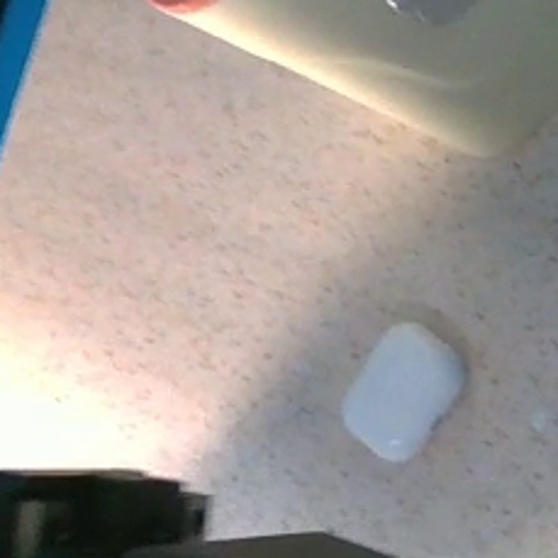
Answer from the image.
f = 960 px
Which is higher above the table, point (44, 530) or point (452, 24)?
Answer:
Point (44, 530).
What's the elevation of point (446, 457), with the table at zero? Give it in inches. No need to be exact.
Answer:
Approximately 0 inches.
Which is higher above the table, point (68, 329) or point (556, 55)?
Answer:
Point (556, 55).
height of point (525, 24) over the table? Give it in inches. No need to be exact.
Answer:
Approximately 3 inches.
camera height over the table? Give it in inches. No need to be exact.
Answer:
Approximately 15 inches.
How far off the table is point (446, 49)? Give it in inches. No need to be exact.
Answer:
Approximately 4 inches.
